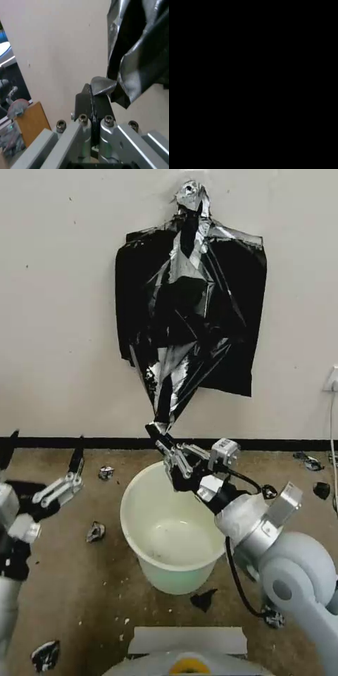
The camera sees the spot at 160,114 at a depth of 40.8 cm.
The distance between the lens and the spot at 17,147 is 167.1 cm.
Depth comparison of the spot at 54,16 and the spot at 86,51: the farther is the spot at 54,16.
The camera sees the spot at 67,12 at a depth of 54.9 cm.
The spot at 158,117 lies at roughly 41.5 cm from the camera.
